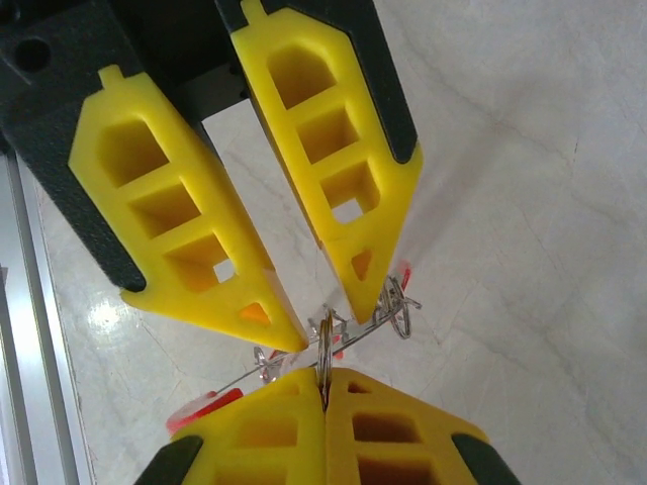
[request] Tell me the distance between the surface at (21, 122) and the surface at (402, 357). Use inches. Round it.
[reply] 11 inches
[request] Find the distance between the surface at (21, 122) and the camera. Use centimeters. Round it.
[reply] 7 centimeters
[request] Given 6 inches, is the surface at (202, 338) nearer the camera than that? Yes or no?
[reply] no
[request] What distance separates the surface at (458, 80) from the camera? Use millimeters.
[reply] 346 millimeters
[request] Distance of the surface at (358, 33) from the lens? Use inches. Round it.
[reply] 3 inches
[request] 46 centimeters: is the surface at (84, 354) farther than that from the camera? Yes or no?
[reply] no
